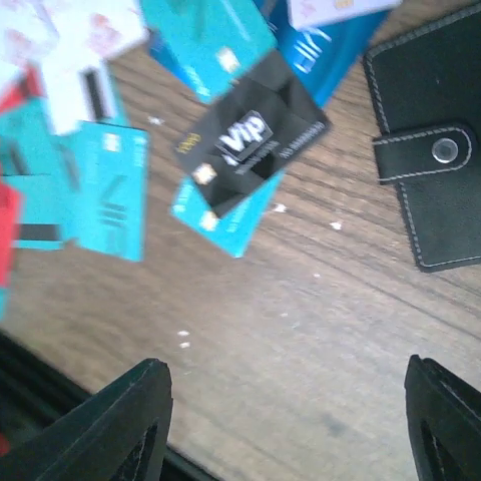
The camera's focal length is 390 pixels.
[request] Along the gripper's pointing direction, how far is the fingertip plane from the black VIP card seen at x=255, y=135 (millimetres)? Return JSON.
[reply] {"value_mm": 148}
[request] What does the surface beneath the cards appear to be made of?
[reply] It appears to be made of wood or a wood-look material.
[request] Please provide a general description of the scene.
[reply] Numerous cards, many of them teal or blue, are scattered over a surface, with a dark one bearing large pale lettering among them. A black stitched item with a fastening strap lies at the right, and two dark gripper fingers are visible along the lower edge.
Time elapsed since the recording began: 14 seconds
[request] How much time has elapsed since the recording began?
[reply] According to the information given, 14 seconds have elapsed since the recording began.
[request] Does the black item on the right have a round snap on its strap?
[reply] Yes, it does.
